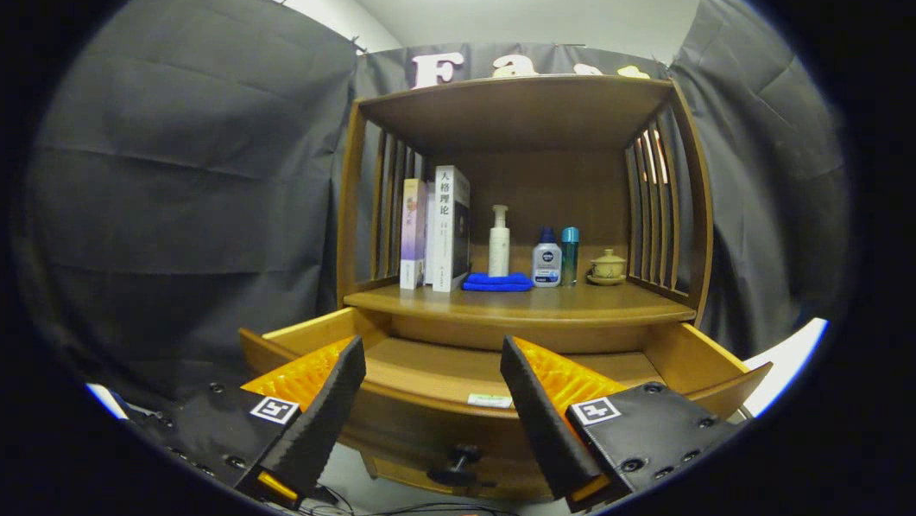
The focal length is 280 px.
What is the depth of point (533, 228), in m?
0.679
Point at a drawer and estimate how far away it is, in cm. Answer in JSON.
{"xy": [396, 399], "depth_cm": 16.7}
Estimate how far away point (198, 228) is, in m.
0.635
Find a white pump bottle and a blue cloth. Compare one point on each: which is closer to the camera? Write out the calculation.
White pump bottle: at (500, 232), depth ≈ 60.3 cm
Blue cloth: at (515, 283), depth ≈ 52.8 cm
Comparison: 52.8 < 60.3
Closer: blue cloth
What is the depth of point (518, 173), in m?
0.704
